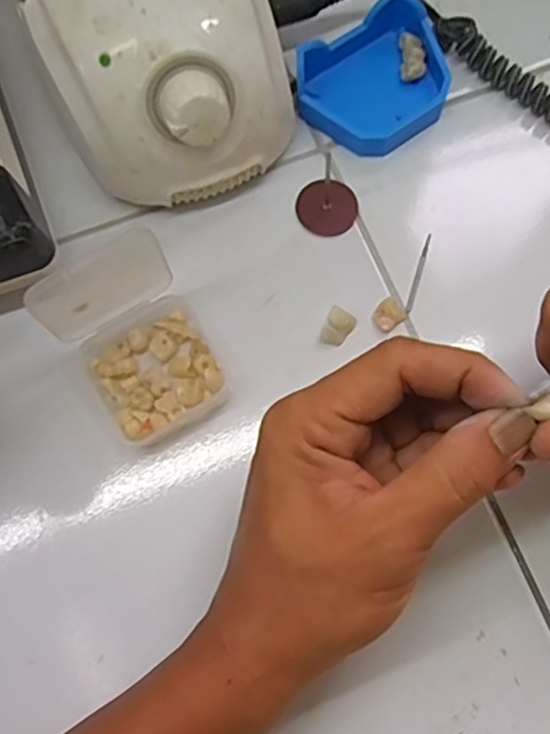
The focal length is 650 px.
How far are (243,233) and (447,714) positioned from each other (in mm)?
239

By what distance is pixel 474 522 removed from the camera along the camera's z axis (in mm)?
290

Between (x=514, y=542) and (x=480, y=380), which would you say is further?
(x=514, y=542)

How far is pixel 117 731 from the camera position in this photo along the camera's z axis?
22.0 centimetres

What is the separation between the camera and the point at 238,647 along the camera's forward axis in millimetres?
221

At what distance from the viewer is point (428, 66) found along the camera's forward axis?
34.4cm

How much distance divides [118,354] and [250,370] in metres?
0.061

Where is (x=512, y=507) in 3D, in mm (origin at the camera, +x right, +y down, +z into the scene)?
(110, 65, 290)

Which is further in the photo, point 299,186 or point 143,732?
point 299,186

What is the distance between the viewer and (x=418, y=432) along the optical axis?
10.10 inches

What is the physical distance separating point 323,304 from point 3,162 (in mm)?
148

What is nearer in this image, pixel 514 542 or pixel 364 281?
pixel 514 542

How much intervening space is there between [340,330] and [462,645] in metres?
0.152

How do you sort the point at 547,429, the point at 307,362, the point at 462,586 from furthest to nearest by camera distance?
1. the point at 307,362
2. the point at 462,586
3. the point at 547,429

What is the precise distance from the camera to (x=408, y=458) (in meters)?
0.259

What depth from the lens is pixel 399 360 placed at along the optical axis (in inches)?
8.58

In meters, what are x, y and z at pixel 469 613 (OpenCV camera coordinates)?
(0.087, 0.110, 0.279)

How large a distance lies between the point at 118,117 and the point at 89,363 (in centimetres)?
10.8

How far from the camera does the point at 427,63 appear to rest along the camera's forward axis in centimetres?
34.4

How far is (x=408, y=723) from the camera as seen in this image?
10.49 inches

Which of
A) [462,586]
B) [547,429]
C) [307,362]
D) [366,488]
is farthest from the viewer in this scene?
[307,362]

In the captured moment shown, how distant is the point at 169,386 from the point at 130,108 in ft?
0.394

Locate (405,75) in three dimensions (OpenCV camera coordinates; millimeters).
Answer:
(70, -153, 345)
